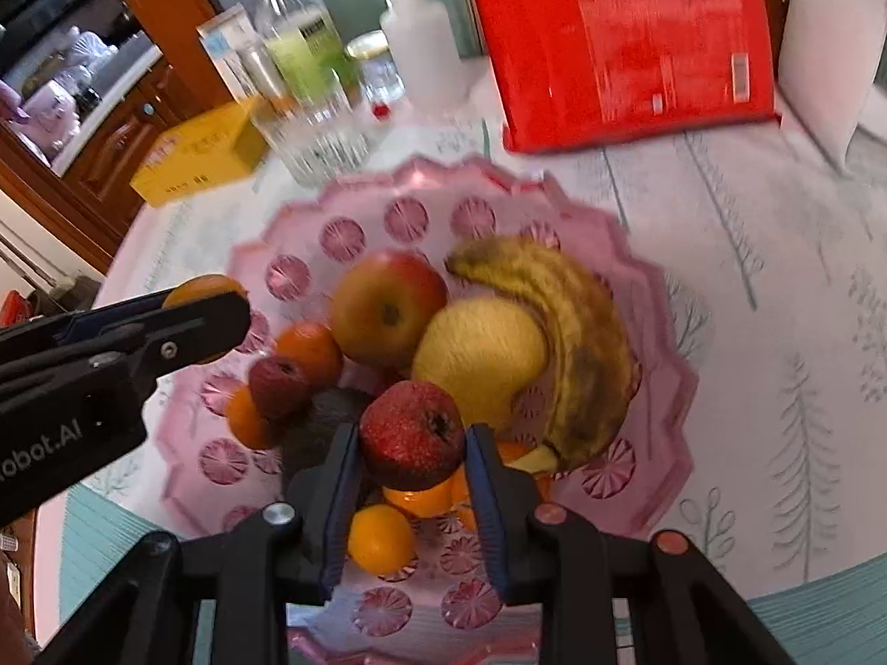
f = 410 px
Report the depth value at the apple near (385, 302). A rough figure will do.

21 cm

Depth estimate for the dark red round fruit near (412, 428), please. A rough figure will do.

11 cm

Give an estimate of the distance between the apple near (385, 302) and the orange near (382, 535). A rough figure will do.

11 cm

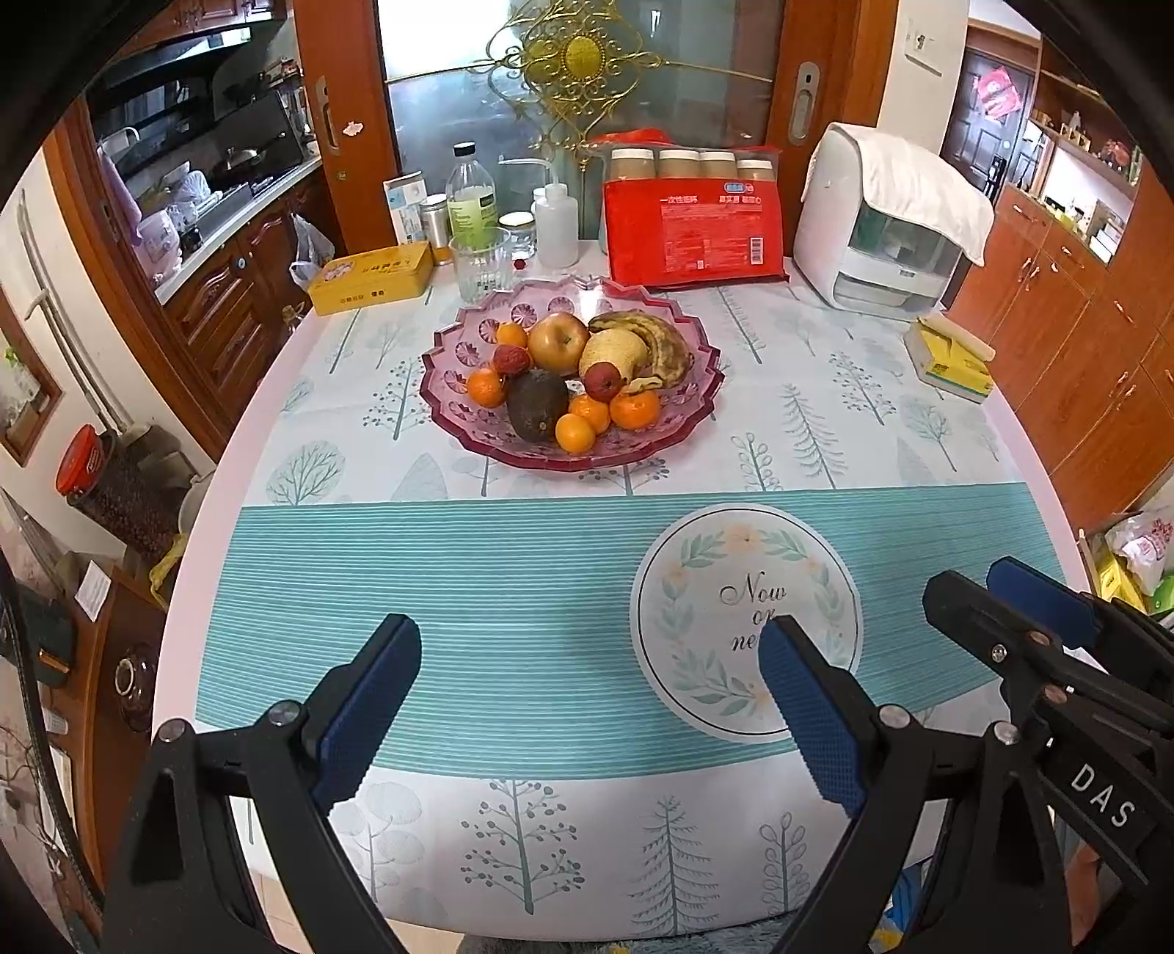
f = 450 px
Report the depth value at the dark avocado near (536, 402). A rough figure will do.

38 cm

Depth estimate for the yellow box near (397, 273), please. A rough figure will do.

54 cm

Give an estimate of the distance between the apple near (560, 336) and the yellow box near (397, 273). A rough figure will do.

31 cm

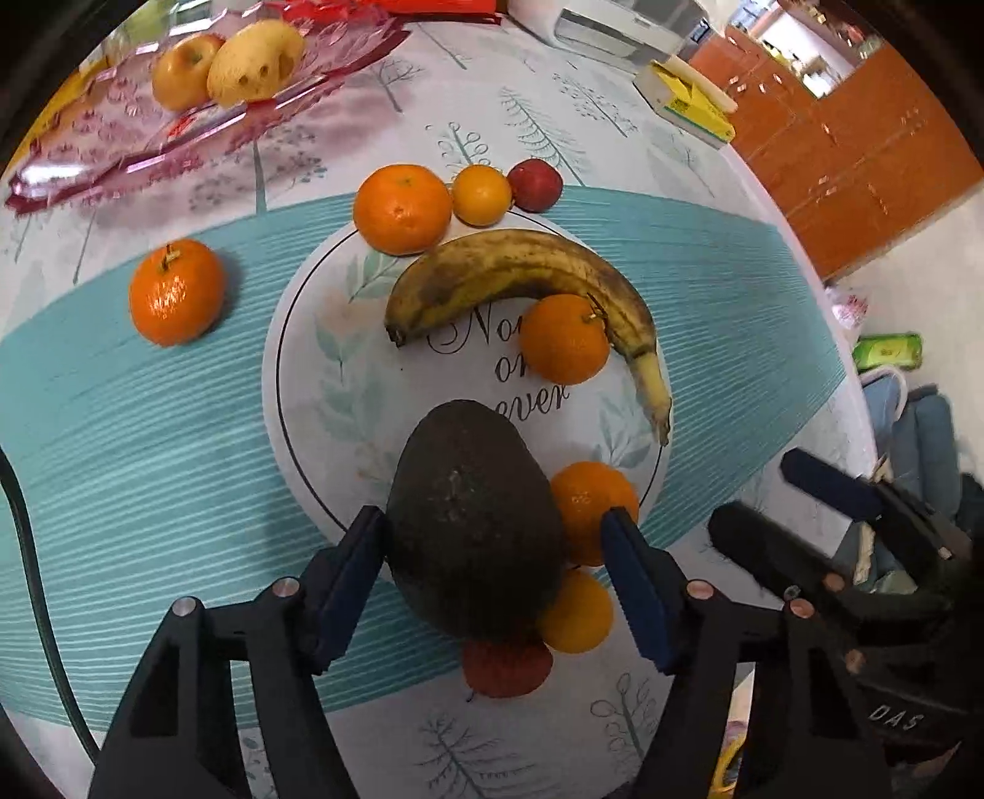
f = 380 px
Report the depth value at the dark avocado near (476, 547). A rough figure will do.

9 cm

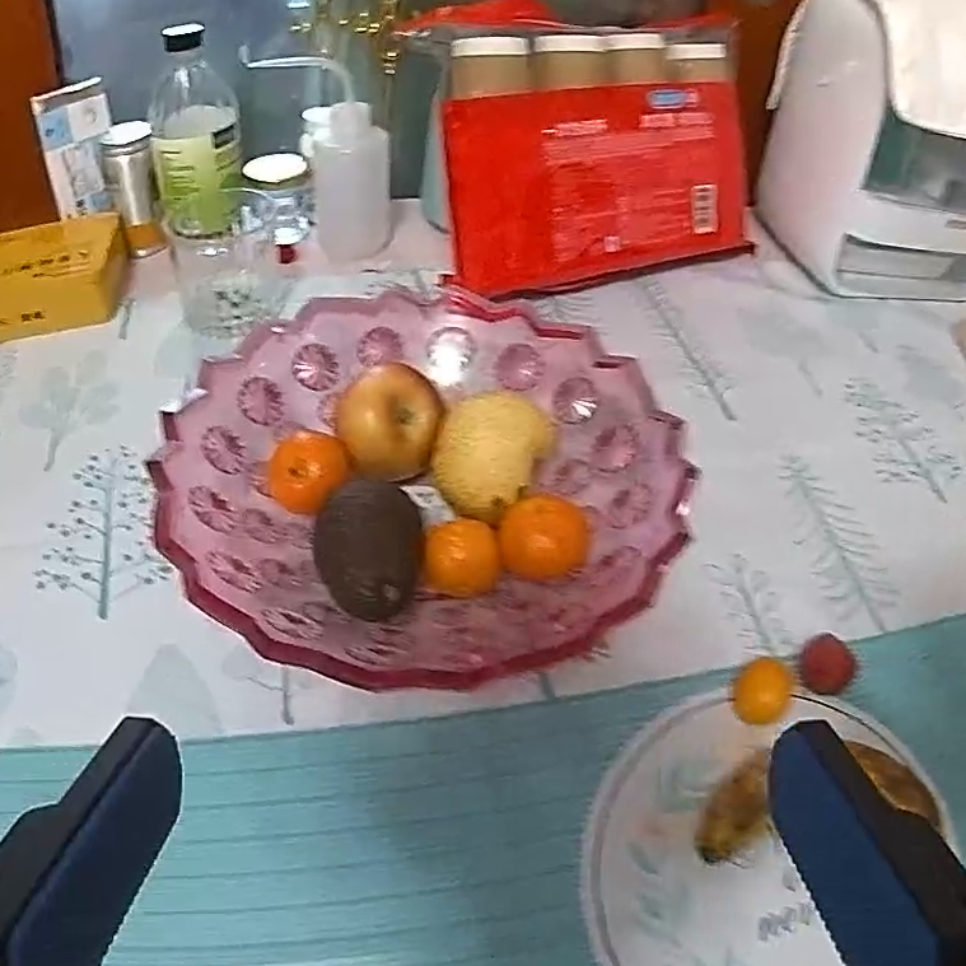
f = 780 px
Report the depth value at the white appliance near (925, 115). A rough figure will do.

46 cm

